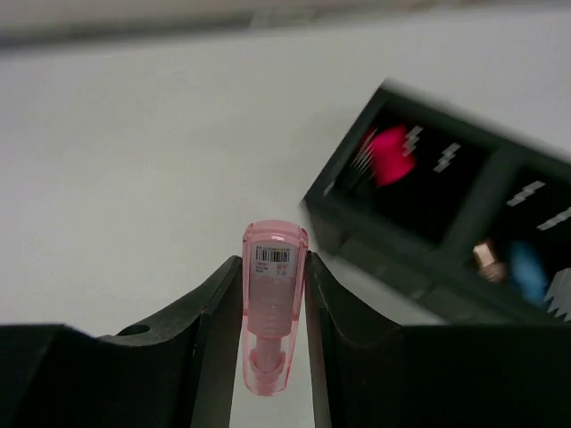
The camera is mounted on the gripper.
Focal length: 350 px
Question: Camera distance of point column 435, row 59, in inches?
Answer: about 14.8 inches

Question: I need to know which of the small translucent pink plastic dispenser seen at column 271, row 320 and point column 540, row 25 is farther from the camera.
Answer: point column 540, row 25

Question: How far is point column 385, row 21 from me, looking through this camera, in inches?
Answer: about 15.7 inches

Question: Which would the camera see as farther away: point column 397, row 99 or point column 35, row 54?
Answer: point column 35, row 54

